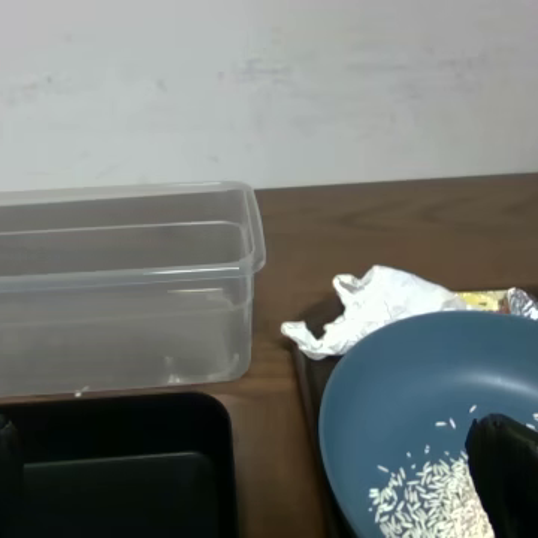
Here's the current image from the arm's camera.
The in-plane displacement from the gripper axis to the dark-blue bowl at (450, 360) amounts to 13.3 cm right and 11.7 cm down.
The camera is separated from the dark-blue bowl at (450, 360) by 31.0 cm.
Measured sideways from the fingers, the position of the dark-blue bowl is 13.3 cm right.
